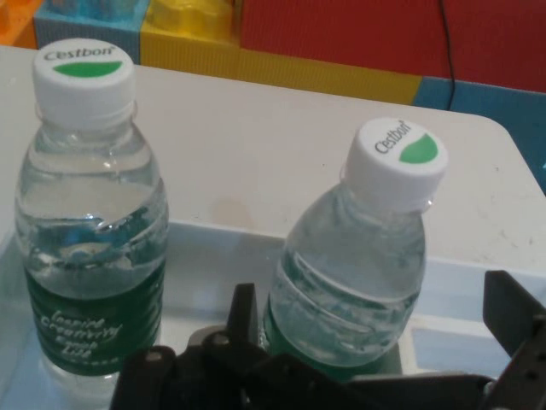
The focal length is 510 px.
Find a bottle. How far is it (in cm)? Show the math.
Location: (347, 279)
Edge pixels: (296, 224), (424, 268)
Size in the image = √((424 − 296)² + (268 − 224)²) = 135 px
Real size ≈ 5.2 cm
Distance from the camera = focal length × real size / size in the image = 510 × 5.2 / 135 = 19.6 cm
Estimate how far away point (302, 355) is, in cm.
21.5
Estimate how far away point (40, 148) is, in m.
0.183
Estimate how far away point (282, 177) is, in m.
0.446
